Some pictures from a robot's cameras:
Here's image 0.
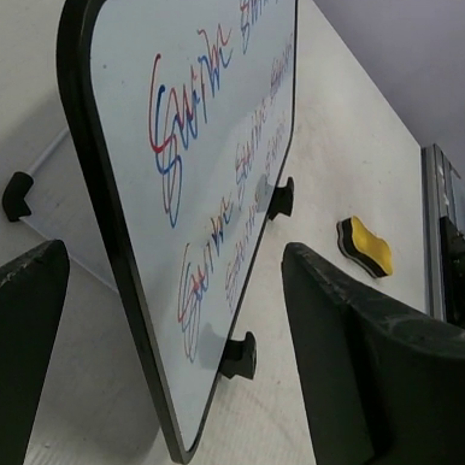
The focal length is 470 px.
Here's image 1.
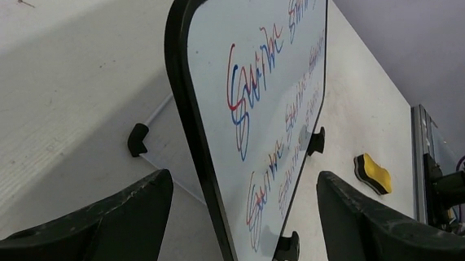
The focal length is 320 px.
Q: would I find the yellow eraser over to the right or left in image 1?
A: right
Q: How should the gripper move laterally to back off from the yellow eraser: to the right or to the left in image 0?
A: left
